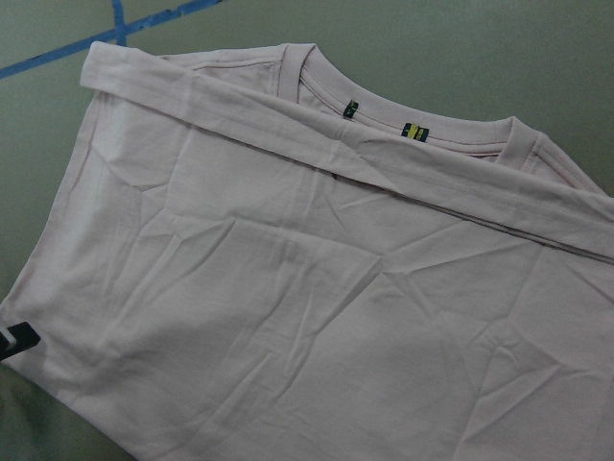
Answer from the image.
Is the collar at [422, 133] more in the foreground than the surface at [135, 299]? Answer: yes
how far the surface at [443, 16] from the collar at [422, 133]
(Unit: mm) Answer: Somewhere around 84 millimeters.
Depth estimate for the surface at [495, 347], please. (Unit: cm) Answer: I'd say 29.1 centimeters.
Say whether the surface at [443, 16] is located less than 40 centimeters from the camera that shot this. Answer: yes
